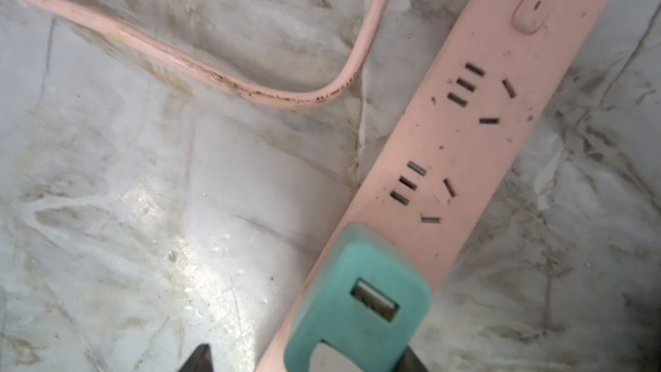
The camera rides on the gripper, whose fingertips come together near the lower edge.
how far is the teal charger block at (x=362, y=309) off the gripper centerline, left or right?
Right: 1.6 centimetres
